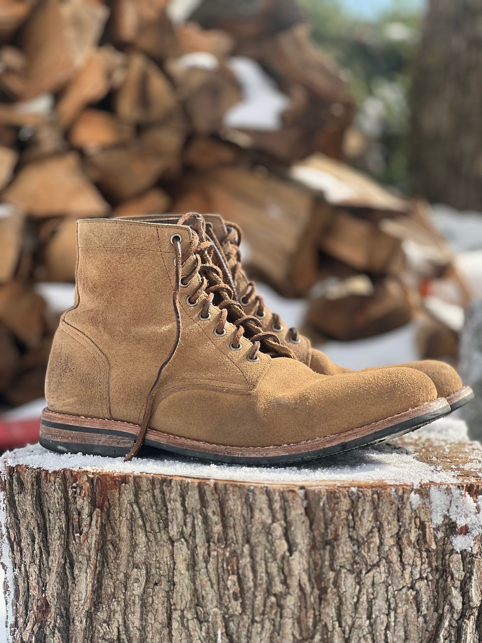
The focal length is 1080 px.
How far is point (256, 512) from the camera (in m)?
0.724
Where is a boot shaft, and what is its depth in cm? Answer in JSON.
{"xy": [134, 325], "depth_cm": 80.2}
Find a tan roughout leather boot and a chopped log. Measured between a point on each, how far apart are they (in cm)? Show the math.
Tan roughout leather boot: pixel (201, 363), depth ≈ 79.1 cm
Chopped log: pixel (262, 220), depth ≈ 162.9 cm
Difference across the image ≈ 19.4 cm
Depth difference = 162.9 - 79.1 = 83.8 cm
Distance = √(difference across the image² + depth difference²) = √(19.4² + 83.8²) = 86.0 cm
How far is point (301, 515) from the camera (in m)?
0.722
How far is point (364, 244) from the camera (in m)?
1.713
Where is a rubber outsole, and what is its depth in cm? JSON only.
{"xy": [310, 449], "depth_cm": 76.7}
